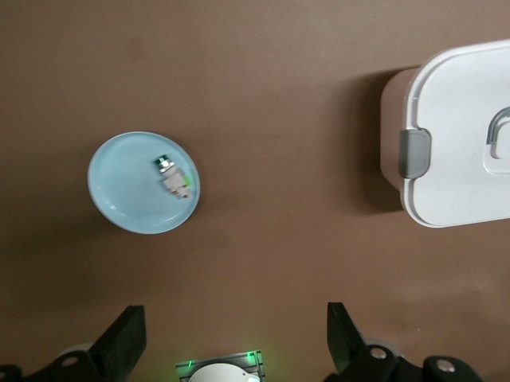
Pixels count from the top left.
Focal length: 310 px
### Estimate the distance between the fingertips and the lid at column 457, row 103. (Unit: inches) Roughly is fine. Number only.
15

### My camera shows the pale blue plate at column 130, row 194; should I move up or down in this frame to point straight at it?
up

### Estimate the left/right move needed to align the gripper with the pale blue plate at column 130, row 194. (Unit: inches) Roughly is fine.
left: 8

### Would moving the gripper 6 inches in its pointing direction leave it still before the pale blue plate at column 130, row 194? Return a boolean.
True

